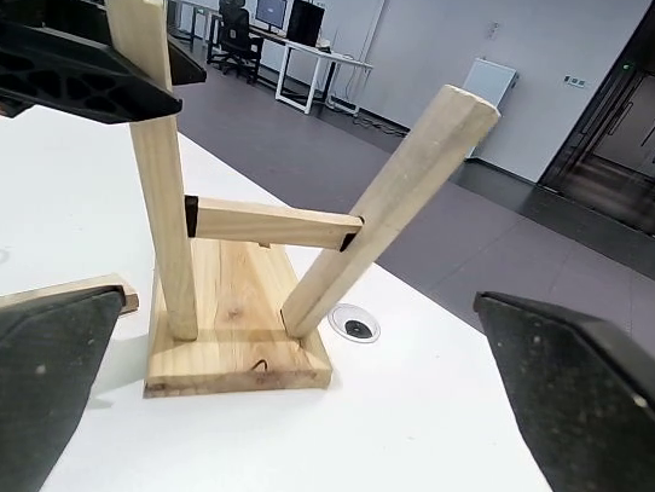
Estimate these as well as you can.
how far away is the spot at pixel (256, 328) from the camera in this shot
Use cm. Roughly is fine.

About 30cm.

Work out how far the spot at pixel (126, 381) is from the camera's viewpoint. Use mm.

239mm or so.

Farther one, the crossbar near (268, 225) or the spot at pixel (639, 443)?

The crossbar near (268, 225) is farther.

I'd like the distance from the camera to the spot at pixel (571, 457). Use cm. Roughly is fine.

About 6cm.

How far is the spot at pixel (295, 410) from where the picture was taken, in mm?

It's roughly 265mm from the lens.

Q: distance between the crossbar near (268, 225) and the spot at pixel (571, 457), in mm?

Around 188mm.

